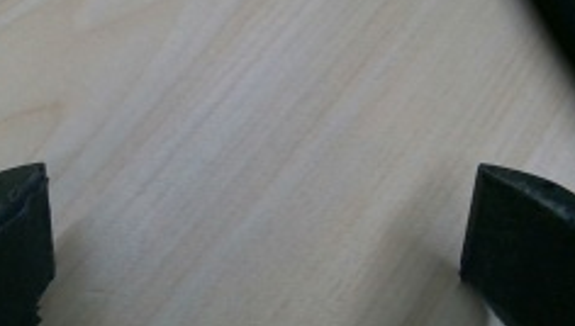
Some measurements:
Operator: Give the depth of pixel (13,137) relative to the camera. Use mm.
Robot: 109
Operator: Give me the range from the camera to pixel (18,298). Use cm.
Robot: 7.2
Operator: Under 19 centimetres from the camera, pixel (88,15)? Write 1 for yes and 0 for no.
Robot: 1
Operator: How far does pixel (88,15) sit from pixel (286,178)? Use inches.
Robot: 2.6
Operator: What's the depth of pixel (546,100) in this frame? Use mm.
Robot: 131
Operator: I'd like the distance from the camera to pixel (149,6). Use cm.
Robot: 13.1
